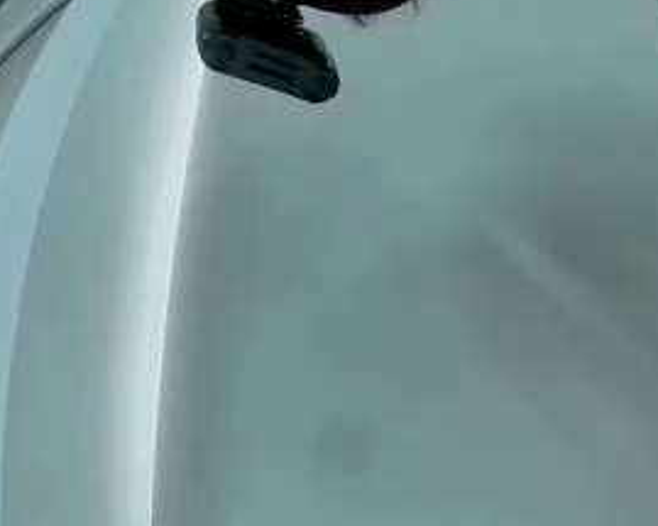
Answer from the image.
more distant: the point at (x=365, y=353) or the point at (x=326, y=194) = The point at (x=326, y=194)
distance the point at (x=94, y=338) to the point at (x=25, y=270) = 3.7 inches
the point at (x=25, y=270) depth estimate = 10.4 inches
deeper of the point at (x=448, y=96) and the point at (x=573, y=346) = The point at (x=448, y=96)
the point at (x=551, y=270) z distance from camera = 11.7 inches
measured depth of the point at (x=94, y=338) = 12.4 inches
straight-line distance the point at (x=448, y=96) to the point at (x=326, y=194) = 6.7 inches
